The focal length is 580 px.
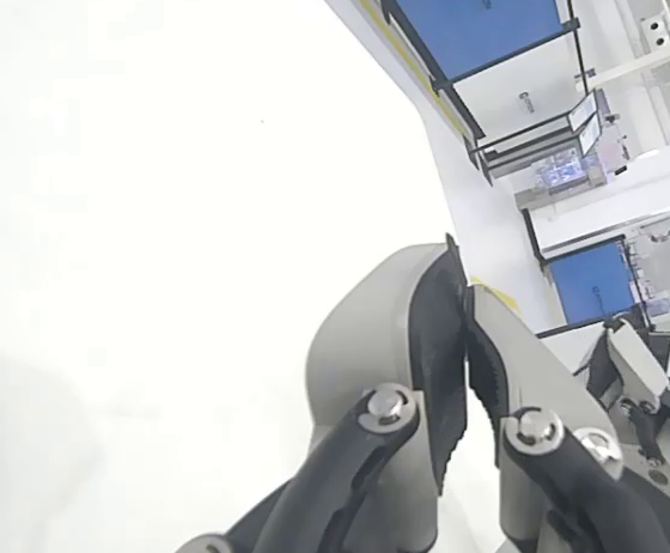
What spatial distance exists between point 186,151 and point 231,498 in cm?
18.2

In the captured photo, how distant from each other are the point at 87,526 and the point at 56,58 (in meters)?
0.191

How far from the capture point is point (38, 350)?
0.713 feet

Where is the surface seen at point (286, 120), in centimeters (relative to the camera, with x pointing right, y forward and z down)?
(-3.3, 42.9, -11.8)

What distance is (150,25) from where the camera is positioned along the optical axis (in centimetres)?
32.8

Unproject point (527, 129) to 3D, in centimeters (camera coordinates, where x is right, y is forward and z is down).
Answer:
(144.5, 384.0, -110.9)

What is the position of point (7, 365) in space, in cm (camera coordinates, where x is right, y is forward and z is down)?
(-10.4, 20.7, 3.0)

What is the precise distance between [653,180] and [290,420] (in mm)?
4162

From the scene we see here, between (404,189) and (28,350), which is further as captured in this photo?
(404,189)

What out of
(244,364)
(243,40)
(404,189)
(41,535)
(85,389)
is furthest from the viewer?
(404,189)

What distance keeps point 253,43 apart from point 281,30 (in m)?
0.060

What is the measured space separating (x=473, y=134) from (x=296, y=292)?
3.937m

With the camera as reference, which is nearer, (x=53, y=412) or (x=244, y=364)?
(x=53, y=412)

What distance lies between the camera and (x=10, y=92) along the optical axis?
0.243 m

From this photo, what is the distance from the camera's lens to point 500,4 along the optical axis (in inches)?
110.96

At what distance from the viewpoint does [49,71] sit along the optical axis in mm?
261

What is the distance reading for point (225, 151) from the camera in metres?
0.350

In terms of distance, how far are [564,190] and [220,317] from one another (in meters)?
4.579

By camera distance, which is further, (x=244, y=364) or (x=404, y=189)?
(x=404, y=189)

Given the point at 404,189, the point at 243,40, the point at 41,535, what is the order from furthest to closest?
the point at 404,189
the point at 243,40
the point at 41,535

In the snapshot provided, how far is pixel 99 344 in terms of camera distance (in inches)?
9.36

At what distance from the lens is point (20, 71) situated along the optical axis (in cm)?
25.0

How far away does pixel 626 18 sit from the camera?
15.443ft
